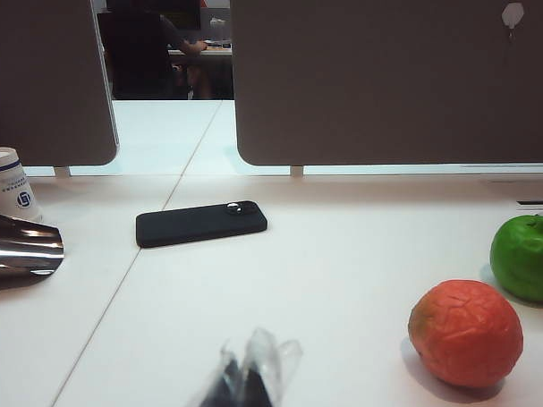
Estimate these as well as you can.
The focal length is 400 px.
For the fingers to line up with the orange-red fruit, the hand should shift 13.0 cm right.
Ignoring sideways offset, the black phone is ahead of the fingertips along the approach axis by 38.3 cm.
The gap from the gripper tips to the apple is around 35.5 cm.
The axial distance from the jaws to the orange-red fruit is 13.3 cm.
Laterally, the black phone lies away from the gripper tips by 9.4 cm left.
